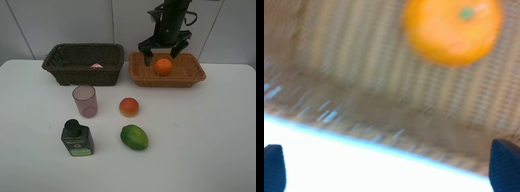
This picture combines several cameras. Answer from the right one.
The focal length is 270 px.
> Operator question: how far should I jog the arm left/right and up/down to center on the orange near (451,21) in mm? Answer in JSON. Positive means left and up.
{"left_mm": -56, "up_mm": 39}
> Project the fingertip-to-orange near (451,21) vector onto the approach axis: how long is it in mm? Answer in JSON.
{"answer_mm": 109}
